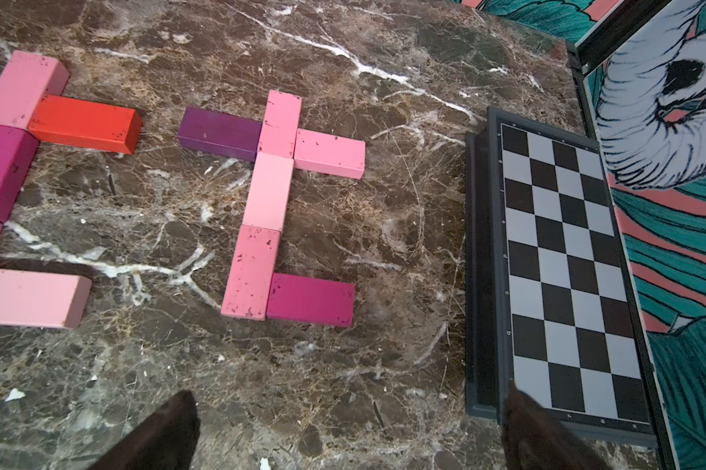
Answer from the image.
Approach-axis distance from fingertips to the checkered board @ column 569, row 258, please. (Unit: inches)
6.1 inches.
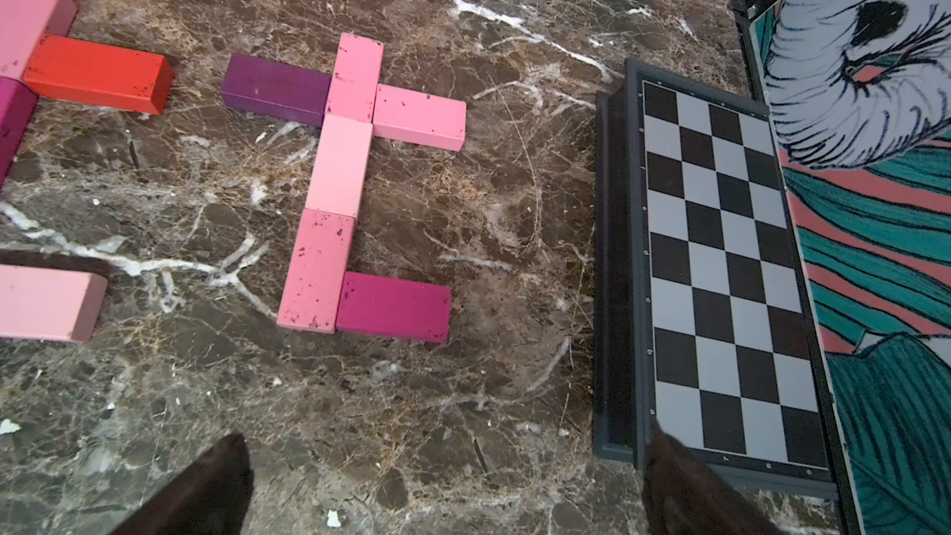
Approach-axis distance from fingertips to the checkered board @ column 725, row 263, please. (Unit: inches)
6.0 inches.
